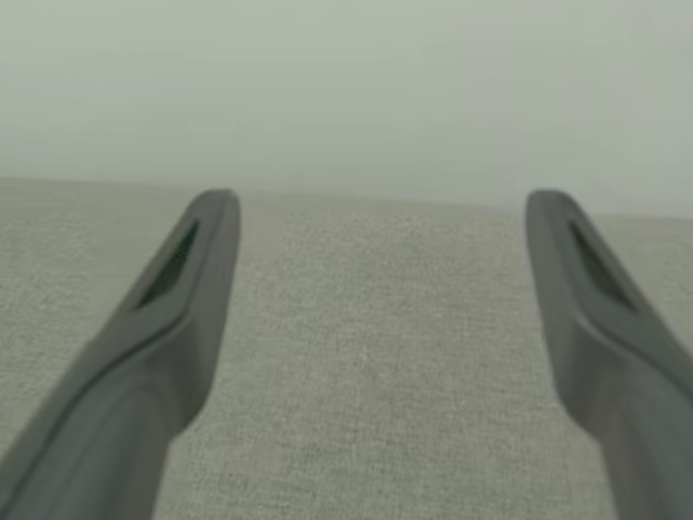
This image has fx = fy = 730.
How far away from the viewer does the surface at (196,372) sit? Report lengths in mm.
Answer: Roughly 87 millimetres.
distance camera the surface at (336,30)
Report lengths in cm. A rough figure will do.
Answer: About 62 centimetres.
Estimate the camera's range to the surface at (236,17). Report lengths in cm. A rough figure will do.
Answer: About 63 centimetres.
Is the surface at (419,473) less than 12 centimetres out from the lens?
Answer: No
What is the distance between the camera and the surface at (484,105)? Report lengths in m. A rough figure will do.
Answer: It's 0.63 metres away.
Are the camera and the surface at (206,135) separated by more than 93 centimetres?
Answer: No
